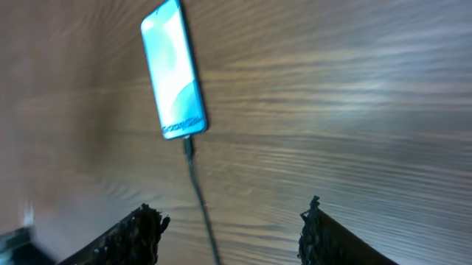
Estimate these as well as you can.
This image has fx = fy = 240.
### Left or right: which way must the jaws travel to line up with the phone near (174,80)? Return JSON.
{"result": "left"}

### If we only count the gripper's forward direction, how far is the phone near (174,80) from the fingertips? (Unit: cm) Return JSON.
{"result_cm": 21.2}

